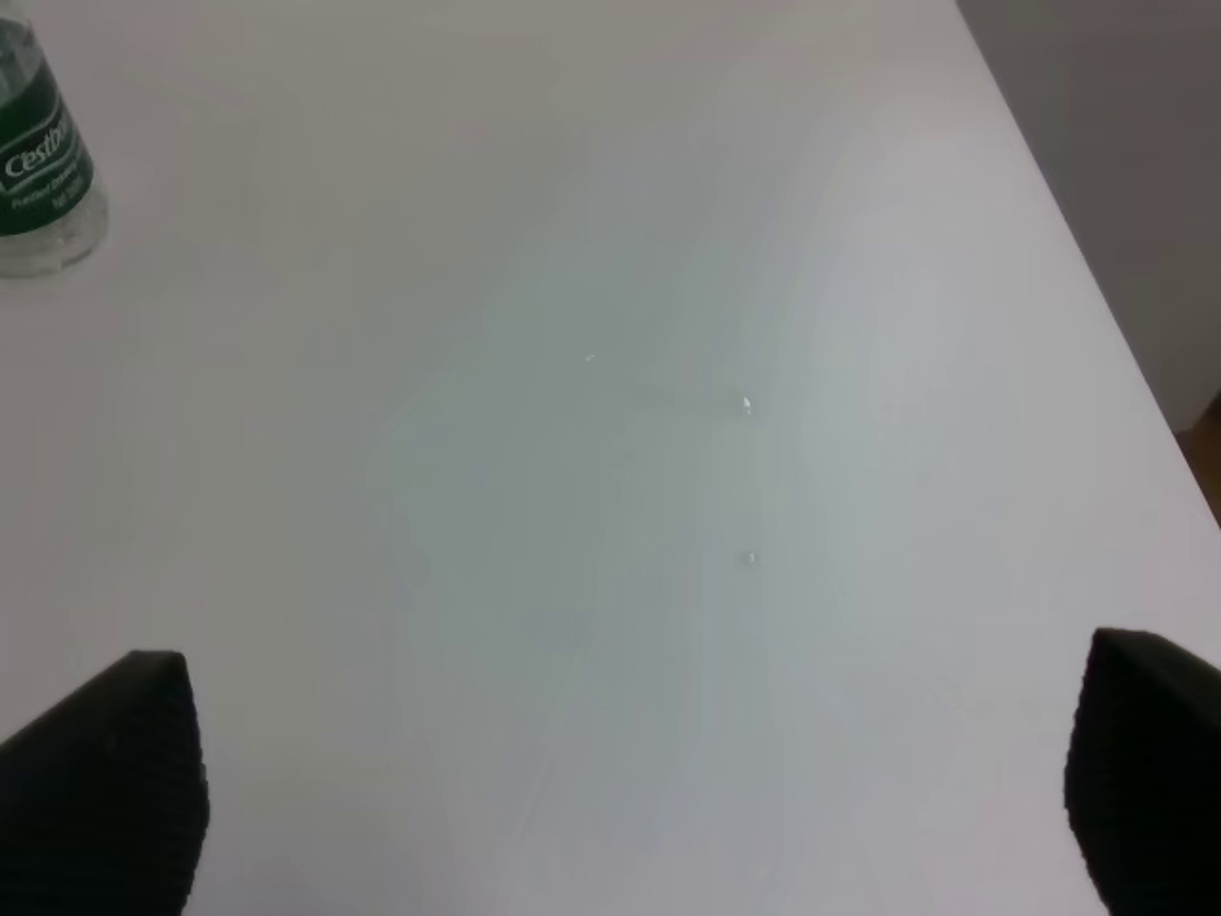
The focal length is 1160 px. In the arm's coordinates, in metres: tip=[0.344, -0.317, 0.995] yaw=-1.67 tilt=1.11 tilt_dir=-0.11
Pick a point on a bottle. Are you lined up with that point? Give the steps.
Bottle: pixel (35, 165)
Spot straight below the gripper: below the picture
Offset right in the picture: about -0.173 m
Offset up in the picture: about 0.258 m
Picture right, in the arm's axes = (cos(yaw), sin(yaw)) = (cos(-1.67), sin(-1.67)) = (-0.099, -0.995)
Picture up, in the arm's axes = (-sin(yaw), cos(yaw)) = (0.995, -0.099)
Move = offset right * picture right + offset up * picture up = -0.173 * (-0.099, -0.995) + 0.258 * (0.995, -0.099) = (0.274, 0.147) m
New position = tip + move = (0.344, -0.317) + (0.274, 0.147) = (0.618, -0.170) m
Distance to move = sqrt(0.274^2 + 0.147^2) = 0.311 m
Lined up (within 0.02 m)? 0.311 >= 0.02, so no
